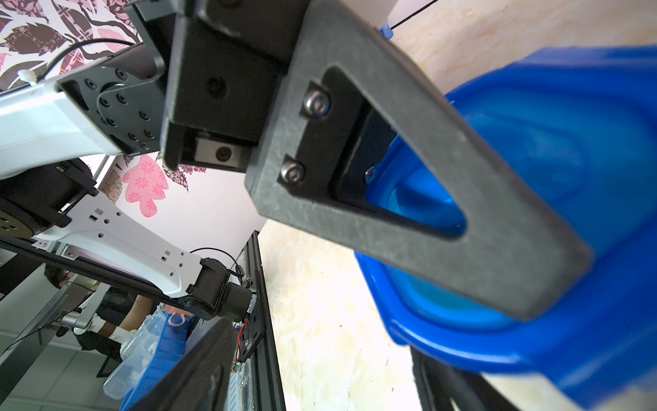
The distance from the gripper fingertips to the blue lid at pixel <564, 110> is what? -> 102 mm
